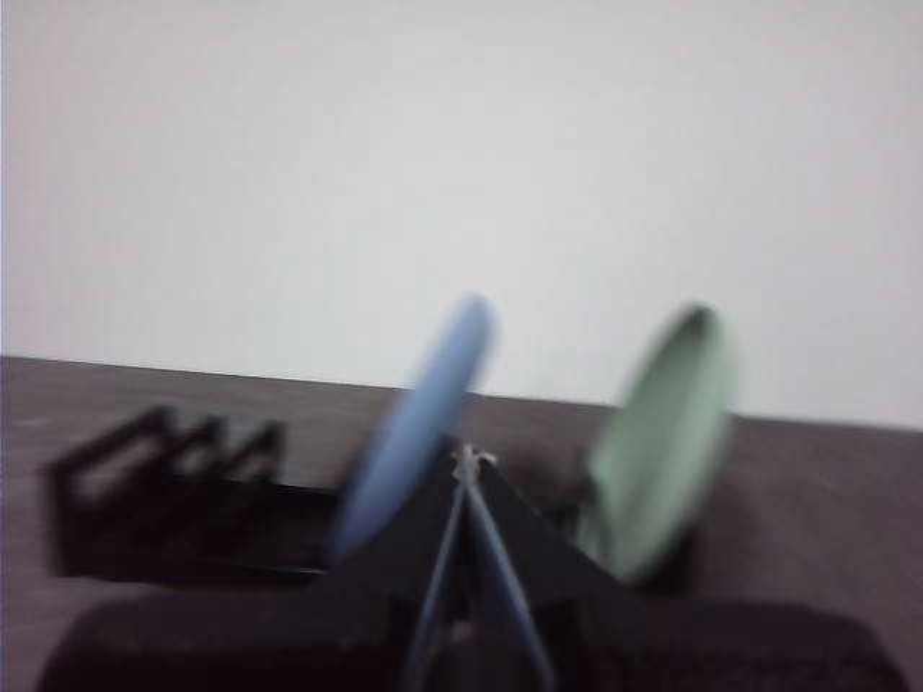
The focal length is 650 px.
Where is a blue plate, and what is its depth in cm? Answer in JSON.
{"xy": [411, 433], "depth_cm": 35.0}
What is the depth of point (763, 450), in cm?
64.3
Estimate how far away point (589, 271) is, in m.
0.752
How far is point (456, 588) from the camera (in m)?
0.120
